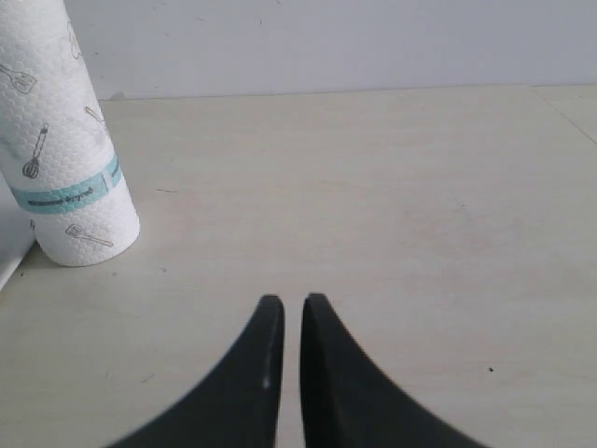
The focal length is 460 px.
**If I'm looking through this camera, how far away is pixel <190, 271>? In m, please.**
That's 0.374 m.

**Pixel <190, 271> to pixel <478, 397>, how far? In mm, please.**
Roughly 226 mm in a straight line.

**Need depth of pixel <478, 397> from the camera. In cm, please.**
Maybe 27.7 cm.

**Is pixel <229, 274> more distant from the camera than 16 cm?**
Yes.

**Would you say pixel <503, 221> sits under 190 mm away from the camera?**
No.

